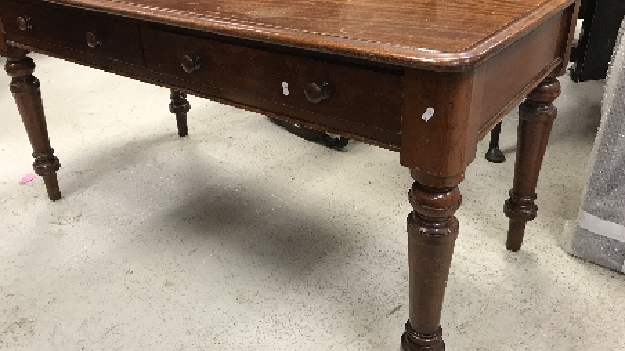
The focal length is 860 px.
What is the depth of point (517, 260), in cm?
256.7
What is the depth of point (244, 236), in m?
2.77
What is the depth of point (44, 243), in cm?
280.8
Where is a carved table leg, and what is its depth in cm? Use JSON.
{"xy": [429, 278], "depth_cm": 192.2}
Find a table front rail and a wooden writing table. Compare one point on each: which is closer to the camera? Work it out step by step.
Table front rail: at (217, 69), depth: about 206.3 cm
Wooden writing table: at (318, 61), depth: about 185.5 cm
Compare the depths: 185.5 < 206.3
Closer to the camera: wooden writing table
